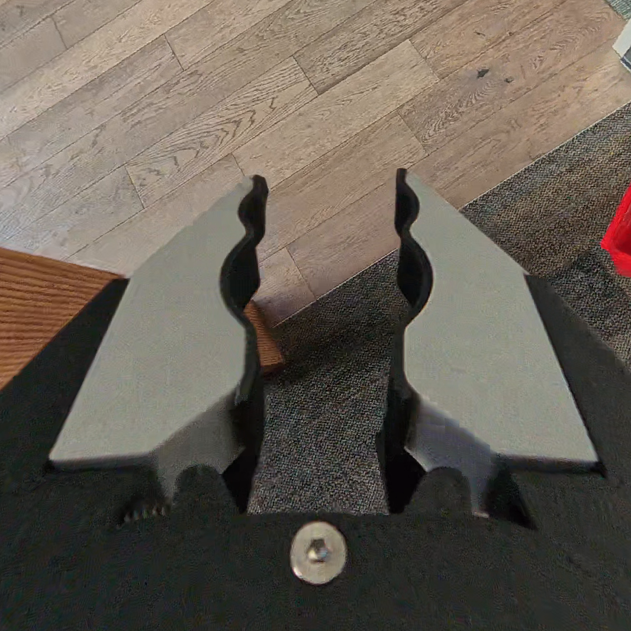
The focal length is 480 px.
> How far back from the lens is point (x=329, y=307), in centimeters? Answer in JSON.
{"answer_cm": 123}
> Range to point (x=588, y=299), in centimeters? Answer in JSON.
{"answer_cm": 111}
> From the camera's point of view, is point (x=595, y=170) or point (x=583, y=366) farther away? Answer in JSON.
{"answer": "point (x=595, y=170)"}
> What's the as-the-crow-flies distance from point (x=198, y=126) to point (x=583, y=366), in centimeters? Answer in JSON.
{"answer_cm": 144}
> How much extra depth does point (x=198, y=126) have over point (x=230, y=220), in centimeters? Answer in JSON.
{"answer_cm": 123}
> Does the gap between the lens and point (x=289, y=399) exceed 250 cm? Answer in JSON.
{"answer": false}
